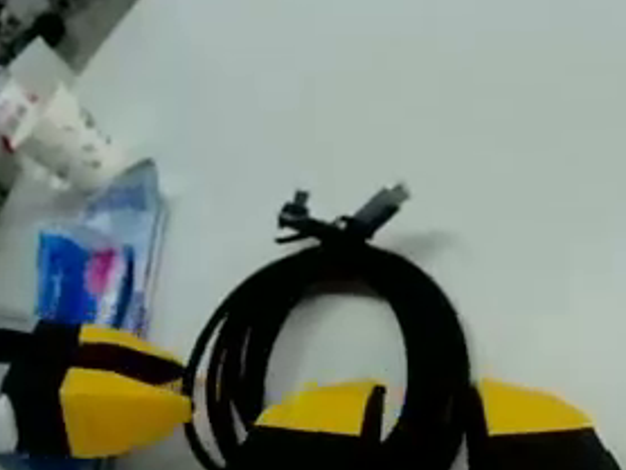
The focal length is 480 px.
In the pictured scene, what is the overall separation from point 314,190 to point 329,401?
136 millimetres

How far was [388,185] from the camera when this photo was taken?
0.20 m

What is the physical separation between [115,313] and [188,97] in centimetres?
18.8

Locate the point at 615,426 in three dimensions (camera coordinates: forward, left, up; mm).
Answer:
(108, -81, -58)

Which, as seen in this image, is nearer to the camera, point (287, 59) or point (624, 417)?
point (624, 417)

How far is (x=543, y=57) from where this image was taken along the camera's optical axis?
0.18 metres

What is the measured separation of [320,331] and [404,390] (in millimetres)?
43

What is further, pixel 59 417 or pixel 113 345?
pixel 113 345

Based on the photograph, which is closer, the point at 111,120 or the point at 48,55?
the point at 111,120

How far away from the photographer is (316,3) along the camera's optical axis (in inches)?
12.92

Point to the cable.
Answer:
[334,327]

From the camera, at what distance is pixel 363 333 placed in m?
0.17

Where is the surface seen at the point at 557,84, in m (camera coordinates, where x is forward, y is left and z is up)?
(0.172, -0.101, 0.061)

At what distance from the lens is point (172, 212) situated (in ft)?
0.94

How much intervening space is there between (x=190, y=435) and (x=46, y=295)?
0.486ft

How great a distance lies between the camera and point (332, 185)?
21.9 cm

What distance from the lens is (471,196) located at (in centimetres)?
17.3

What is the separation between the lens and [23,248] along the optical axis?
430mm
